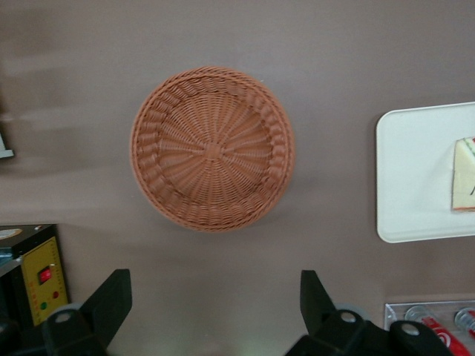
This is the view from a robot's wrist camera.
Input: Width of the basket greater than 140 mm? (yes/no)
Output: yes
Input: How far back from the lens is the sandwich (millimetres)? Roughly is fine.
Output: ~560 mm
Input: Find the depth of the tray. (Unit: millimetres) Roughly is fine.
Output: ~564 mm
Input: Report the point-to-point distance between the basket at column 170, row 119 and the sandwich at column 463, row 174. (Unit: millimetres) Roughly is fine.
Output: ~578 mm
